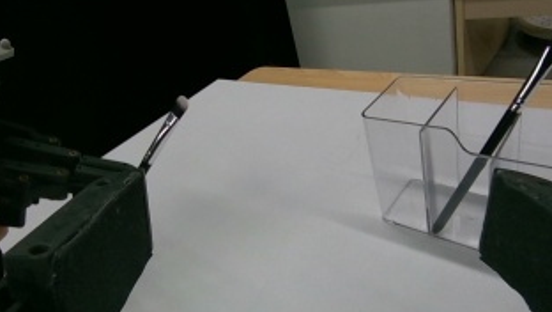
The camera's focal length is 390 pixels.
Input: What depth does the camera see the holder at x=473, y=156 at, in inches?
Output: 8.7
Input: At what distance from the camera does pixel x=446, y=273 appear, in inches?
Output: 10.1
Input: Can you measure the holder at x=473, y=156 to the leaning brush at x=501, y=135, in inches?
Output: 1.4
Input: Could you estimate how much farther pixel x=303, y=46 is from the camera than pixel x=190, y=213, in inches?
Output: 58.8
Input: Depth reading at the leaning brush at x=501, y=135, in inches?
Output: 9.4
